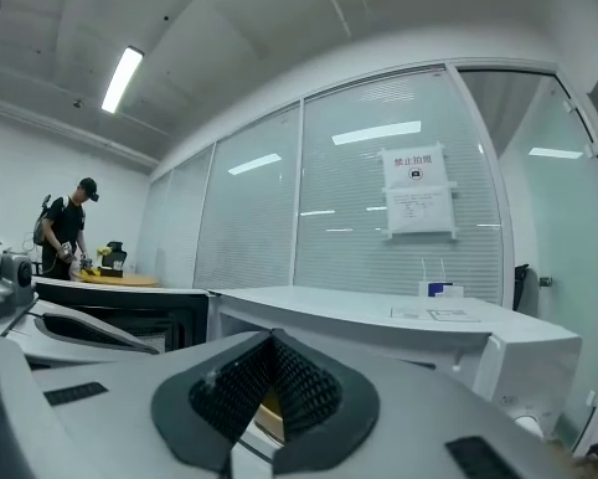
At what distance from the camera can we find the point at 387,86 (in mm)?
980

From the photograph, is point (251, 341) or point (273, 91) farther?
point (273, 91)

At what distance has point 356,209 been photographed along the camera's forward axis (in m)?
0.970

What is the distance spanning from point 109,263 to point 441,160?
3.017 meters

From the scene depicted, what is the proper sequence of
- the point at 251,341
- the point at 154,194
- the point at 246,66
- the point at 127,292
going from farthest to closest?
the point at 154,194
the point at 246,66
the point at 127,292
the point at 251,341

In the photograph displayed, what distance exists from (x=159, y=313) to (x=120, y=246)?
3147 mm

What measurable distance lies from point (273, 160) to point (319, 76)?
32.91 inches

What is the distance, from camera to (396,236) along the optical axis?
0.857m

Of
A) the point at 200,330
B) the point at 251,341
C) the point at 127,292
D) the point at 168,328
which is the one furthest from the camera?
the point at 200,330

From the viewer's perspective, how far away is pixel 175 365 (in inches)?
2.22

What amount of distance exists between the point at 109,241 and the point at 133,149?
5.158 feet

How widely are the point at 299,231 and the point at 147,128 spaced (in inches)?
137.62

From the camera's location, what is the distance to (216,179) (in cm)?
160.8

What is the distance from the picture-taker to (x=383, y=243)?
2.887 feet

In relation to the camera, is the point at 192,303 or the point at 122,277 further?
the point at 122,277

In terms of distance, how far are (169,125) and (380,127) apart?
11.609ft

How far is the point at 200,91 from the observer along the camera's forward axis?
6.937ft

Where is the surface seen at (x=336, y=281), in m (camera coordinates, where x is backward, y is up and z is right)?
(-0.954, -0.212, 0.195)

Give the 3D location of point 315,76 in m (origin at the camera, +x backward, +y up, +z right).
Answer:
(-1.275, 1.340, 0.177)

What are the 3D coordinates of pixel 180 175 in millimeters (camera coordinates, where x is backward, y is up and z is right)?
(-2039, 827, -1492)

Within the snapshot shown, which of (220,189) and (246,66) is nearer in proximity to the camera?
(220,189)

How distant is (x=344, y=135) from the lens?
1070 mm

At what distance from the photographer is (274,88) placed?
1479 millimetres
